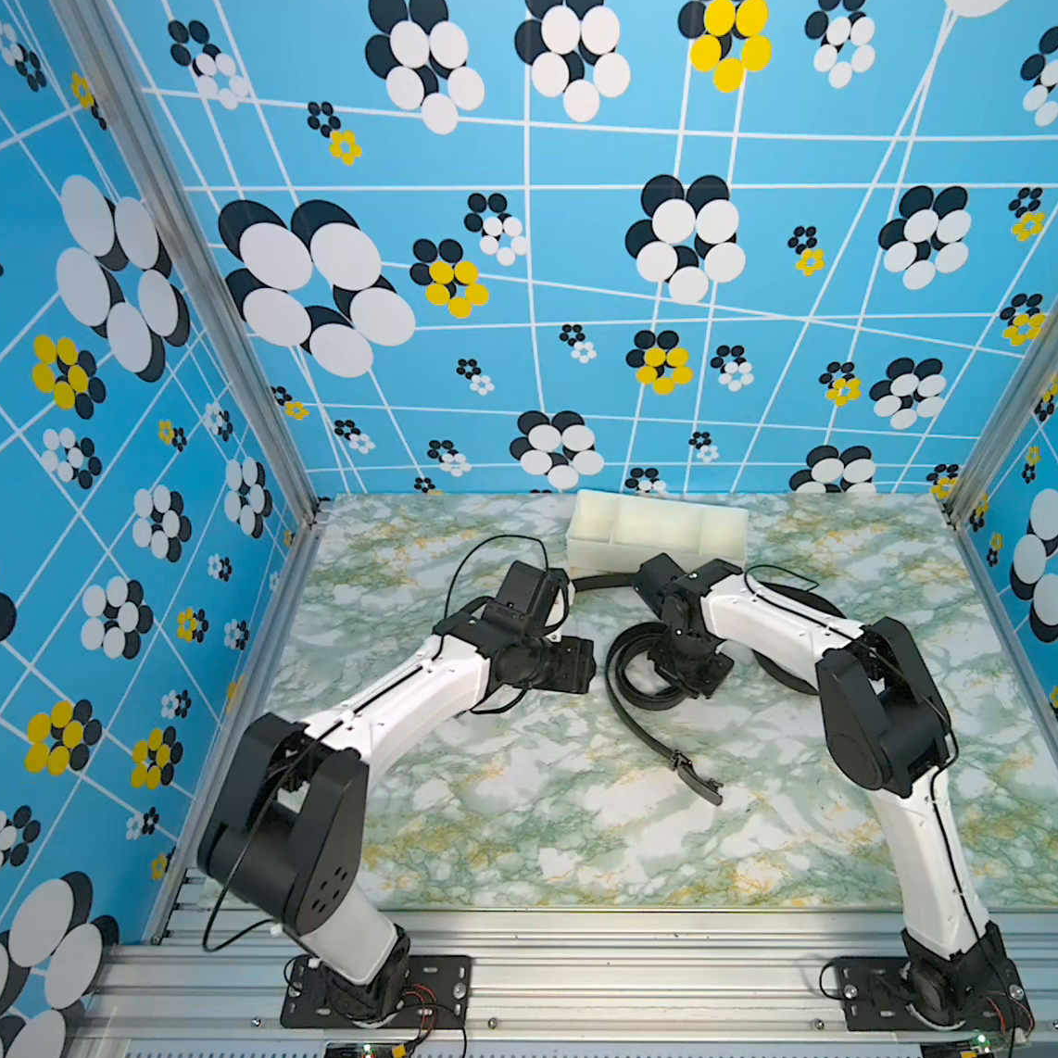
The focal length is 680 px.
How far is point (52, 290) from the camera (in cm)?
69.4
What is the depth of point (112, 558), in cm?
77.6
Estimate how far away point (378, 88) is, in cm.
77.6
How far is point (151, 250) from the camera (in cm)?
85.2
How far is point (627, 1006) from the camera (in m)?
0.753
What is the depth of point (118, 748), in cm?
79.0
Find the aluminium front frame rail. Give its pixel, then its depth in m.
(559, 1002), 0.756 m
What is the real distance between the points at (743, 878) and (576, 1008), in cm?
24.1
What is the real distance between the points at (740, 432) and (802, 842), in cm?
64.6
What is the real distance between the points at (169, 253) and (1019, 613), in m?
1.344
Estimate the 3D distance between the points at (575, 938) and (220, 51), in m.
1.083
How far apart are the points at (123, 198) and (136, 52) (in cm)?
15.0
